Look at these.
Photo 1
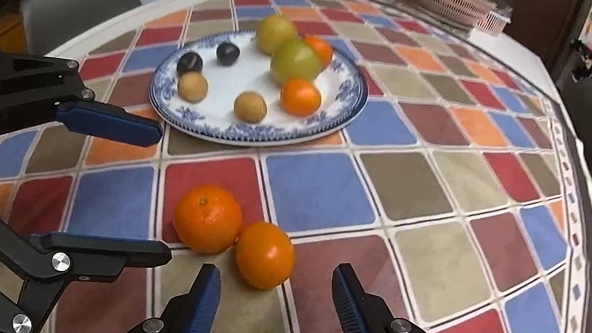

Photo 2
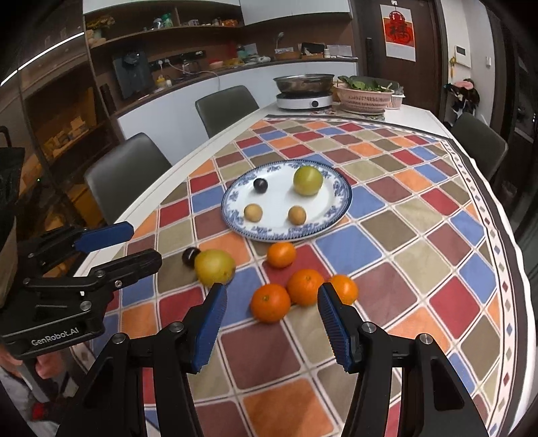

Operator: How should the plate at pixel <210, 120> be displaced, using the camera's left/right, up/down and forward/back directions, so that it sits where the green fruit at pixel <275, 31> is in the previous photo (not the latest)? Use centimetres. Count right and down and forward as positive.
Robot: (5.3, -11.6, 5.4)
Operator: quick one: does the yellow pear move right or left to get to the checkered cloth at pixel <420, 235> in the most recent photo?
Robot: right
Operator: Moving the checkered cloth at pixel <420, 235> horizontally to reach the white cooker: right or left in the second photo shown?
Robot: left
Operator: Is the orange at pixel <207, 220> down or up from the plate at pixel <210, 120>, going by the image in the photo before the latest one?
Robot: down
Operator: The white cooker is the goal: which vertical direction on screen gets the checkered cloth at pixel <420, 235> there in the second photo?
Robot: up
